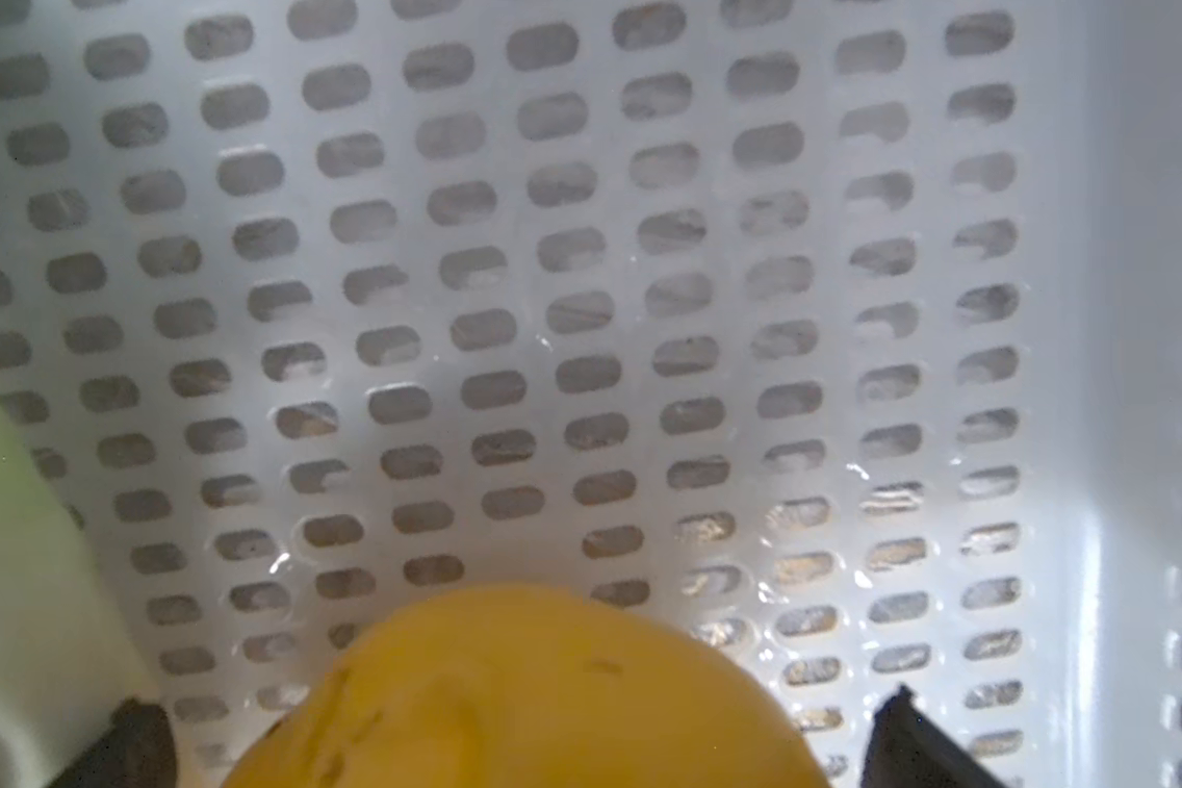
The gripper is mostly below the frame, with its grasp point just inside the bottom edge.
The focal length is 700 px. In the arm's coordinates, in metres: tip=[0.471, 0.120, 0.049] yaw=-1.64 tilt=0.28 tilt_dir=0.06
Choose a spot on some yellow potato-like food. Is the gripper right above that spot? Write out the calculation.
Yellow potato-like food: at (554, 757)
Where the gripper would land: (514, 744)
Gap right in the picture ≈ 0.005 m
Gap up in the picture ≈ 0.011 m
Picture right, in the arm's axes = (cos(yaw), sin(yaw)) = (cos(-1.64), sin(-1.64)) = (-0.069, -0.998)
Picture up, in the arm's axes = (-sin(yaw), cos(yaw)) = (0.998, -0.069)
Move = gap right × picture right + gap up × picture up = 0.005 × (-0.069, -0.998) + 0.011 × (0.998, -0.069) = (0.011, -0.006) m
New position = tip + move = (0.471, 0.120) + (0.011, -0.006) = (0.482, 0.114) m
Distance to move = √(0.011² + (-0.006)²) = 0.013 m
Lined up (within 0.02 m)? 0.013 < 0.02, so yes
